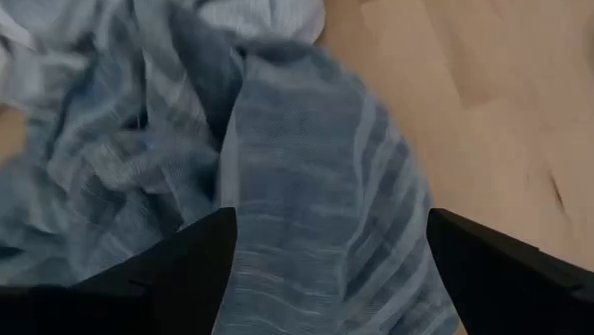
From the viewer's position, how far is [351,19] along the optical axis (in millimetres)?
232

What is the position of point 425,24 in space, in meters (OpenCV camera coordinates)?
(0.093, -0.103, 0.230)

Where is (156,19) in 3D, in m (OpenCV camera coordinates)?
(-0.069, -0.072, 0.156)

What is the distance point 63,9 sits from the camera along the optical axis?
0.185 m

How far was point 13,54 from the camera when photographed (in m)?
0.232

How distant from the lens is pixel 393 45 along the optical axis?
23.2cm

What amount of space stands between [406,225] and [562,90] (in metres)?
0.175

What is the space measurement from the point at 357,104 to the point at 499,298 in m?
0.104

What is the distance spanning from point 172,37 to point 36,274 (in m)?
0.153

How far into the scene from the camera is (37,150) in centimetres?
18.9

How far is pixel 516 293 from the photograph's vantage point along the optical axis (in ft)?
0.222

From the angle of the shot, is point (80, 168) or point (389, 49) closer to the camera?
point (80, 168)

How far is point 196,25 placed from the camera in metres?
0.159

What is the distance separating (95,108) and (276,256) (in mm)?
121

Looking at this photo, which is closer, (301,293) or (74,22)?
(301,293)

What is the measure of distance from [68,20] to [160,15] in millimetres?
75

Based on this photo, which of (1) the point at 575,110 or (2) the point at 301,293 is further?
(1) the point at 575,110

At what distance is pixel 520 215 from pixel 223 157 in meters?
0.222

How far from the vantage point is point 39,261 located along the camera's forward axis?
184 millimetres

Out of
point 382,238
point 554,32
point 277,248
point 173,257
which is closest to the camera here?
point 173,257

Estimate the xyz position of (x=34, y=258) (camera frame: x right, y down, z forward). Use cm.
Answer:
(-15.0, 5.2, 18.5)

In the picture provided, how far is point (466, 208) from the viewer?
234 millimetres

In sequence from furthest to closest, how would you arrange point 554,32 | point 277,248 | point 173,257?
point 554,32 > point 277,248 > point 173,257
